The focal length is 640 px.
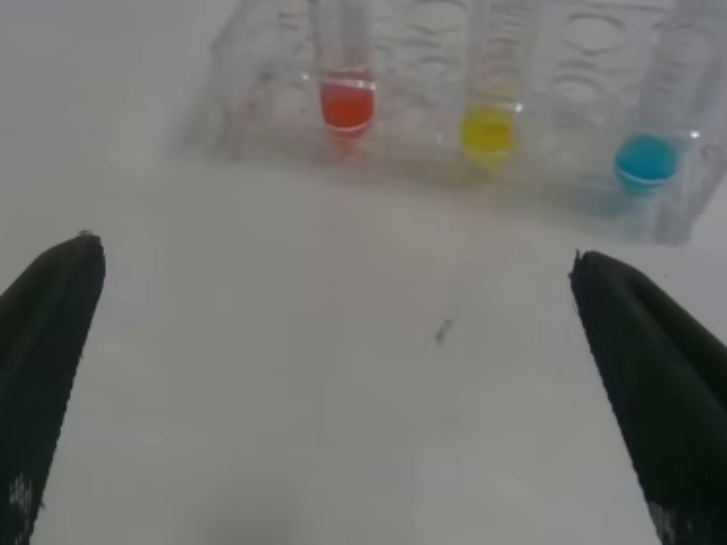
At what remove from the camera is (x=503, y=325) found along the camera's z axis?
12.01 inches

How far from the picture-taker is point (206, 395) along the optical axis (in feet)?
0.929

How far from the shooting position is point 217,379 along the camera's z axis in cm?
28.8

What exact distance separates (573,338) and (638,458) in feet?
0.668

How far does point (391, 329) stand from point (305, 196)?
9.5 cm

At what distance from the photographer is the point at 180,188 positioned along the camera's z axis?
0.355 metres

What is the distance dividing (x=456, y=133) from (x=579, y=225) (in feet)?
0.259

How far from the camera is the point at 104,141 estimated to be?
14.87 inches

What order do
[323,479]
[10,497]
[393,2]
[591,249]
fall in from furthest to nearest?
[393,2]
[591,249]
[323,479]
[10,497]

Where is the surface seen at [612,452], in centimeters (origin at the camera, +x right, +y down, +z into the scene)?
(10.1, 7.4, 27.1)

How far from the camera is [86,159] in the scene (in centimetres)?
36.9

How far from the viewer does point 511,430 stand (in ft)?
0.904

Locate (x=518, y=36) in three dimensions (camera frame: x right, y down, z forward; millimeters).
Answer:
(64, -100, 280)

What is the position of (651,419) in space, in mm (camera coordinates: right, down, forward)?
(43, 22, 100)

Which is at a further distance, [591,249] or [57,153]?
[57,153]

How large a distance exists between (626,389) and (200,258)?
0.255 m

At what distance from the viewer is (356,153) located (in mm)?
365

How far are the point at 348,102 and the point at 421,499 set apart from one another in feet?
0.656

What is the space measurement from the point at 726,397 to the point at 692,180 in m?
0.257

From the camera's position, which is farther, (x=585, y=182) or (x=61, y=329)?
(x=585, y=182)

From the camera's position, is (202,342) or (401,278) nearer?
(202,342)

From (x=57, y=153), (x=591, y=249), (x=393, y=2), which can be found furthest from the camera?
(x=393, y=2)

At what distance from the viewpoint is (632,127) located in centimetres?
31.7
